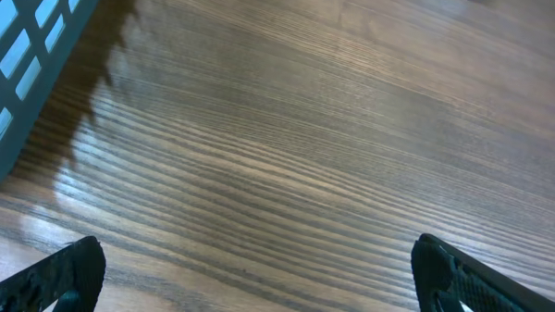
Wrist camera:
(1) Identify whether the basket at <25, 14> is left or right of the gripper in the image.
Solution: Left
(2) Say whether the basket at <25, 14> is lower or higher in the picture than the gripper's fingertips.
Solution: Higher
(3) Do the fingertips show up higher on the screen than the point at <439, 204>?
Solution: No
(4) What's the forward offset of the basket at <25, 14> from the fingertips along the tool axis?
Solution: 95 mm
